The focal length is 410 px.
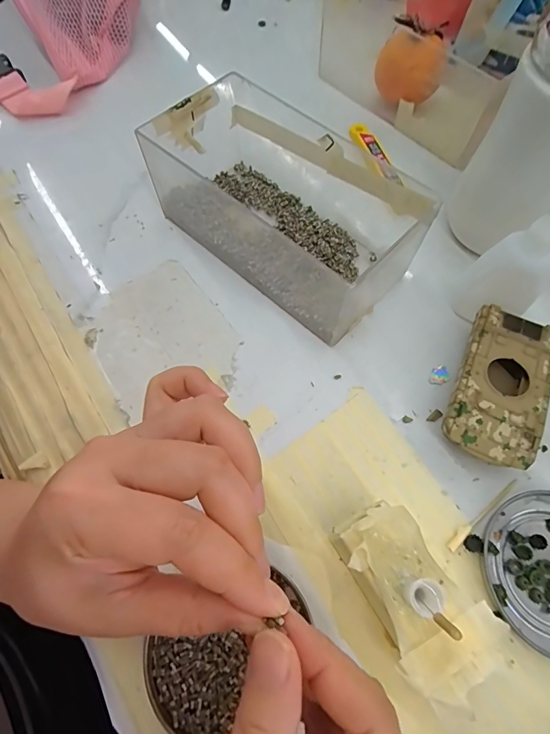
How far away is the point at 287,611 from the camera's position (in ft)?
0.463

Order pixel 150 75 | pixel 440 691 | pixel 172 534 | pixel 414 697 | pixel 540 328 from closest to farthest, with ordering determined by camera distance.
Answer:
pixel 172 534 < pixel 440 691 < pixel 414 697 < pixel 540 328 < pixel 150 75

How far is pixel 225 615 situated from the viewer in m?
0.138

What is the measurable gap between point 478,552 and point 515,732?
0.251ft

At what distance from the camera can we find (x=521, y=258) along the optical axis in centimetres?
23.8

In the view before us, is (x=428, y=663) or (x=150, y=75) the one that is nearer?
(x=428, y=663)

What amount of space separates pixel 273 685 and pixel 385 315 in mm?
225

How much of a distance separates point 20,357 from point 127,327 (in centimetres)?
6.8

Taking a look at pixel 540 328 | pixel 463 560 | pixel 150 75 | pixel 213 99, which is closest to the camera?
pixel 463 560

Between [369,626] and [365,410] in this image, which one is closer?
[369,626]

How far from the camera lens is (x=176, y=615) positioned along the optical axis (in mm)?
142

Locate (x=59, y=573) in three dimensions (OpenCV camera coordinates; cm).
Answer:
(-7.2, 6.9, 13.9)

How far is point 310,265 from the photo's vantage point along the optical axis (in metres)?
0.291

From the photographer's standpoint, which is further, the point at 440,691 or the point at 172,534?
the point at 440,691

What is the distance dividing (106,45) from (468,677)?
1.833 feet

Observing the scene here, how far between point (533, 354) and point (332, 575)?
177 mm

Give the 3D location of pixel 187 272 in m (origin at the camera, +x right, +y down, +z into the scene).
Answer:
(-0.065, -0.070, 0.305)

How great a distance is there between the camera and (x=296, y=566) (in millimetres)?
217

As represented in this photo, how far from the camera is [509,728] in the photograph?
19.2 cm

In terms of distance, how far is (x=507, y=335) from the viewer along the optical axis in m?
0.256

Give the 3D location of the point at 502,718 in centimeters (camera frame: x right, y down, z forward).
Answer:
(10.7, 16.5, 19.3)

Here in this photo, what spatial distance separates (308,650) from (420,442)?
14.6 cm

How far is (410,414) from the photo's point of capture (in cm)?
25.8
